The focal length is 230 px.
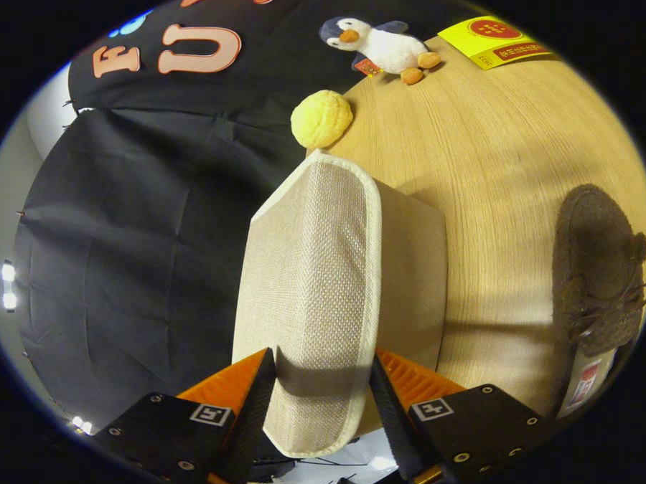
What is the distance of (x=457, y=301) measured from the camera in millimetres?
204

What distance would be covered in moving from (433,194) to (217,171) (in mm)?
919

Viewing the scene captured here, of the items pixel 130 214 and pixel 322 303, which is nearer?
pixel 322 303

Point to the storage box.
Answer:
(413, 274)

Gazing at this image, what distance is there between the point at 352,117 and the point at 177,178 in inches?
29.42

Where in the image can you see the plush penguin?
[384,48]

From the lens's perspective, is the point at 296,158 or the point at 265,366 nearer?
the point at 265,366

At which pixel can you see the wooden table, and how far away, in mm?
(495, 166), 187 mm

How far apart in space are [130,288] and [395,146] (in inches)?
37.93

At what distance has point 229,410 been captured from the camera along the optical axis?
6.0cm

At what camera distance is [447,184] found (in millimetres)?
244

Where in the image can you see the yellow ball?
[321,118]

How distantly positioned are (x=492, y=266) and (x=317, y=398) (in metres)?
0.195

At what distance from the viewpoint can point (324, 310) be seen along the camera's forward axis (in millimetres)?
117

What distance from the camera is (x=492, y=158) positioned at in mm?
191

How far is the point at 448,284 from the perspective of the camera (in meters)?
0.220

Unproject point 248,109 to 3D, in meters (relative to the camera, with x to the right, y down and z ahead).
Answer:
(-0.330, -0.705, 0.879)

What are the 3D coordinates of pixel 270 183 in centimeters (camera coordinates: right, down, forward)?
(-23.6, -31.2, 103.1)

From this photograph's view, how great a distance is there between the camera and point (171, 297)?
0.731m

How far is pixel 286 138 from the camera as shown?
3.329 feet

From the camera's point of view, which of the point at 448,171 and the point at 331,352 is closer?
the point at 331,352
